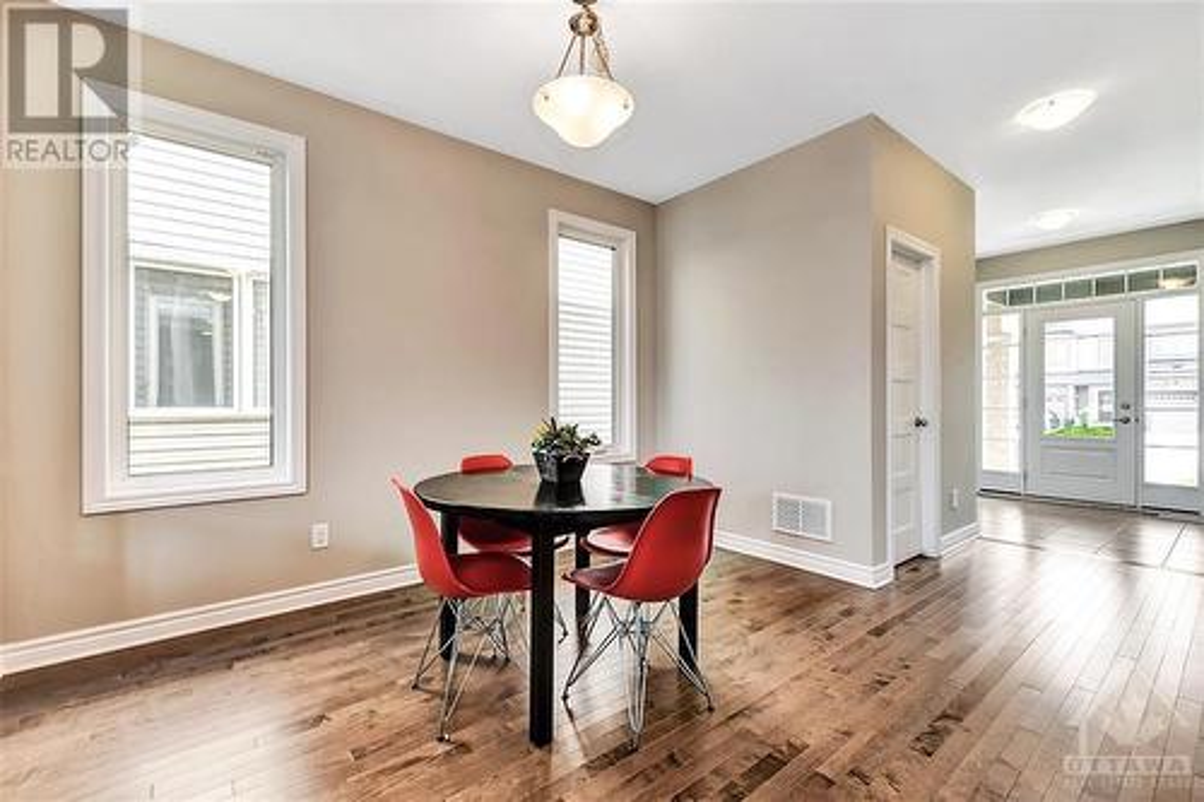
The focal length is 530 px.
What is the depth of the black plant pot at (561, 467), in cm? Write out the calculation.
Edges: (532, 455), (589, 459)
Actual size ~ 24.0 cm
Size in the image = sqrt((589 - 532)**2 + (459 - 455)**2) = 57 px
Depth = focal length * actual size / size in the image = 530 * 24.0 / 57 = 223.2 cm
